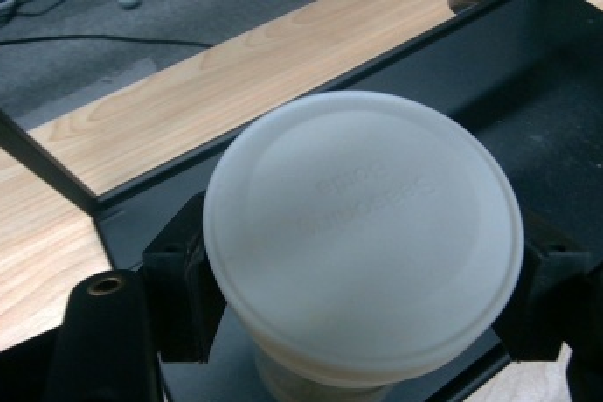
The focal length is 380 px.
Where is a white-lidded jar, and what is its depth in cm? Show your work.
Pixel: (364, 236)
Edge pixels: (231, 305), (502, 170)
Apparent span = √((502 - 231)² + (305 - 170)²) = 303 px
Physical span ≈ 6.4 cm
Depth = focal length × physical span / apparent span = 380 × 6.4 / 303 = 8.0 cm
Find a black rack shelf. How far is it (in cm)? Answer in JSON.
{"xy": [575, 138], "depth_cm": 26.7}
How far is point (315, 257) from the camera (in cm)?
7.4
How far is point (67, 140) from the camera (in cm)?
29.6
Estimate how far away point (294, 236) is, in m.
0.076
